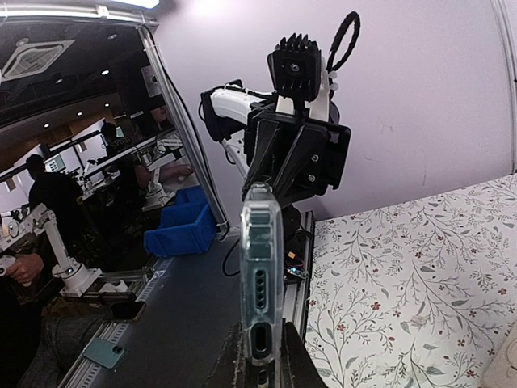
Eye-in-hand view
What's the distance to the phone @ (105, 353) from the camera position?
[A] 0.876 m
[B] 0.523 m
[B]
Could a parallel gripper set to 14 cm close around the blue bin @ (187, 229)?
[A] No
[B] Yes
[A]
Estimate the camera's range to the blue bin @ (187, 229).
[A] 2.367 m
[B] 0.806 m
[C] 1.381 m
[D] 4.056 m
[B]
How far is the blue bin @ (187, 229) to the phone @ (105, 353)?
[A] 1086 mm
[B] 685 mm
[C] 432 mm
[C]
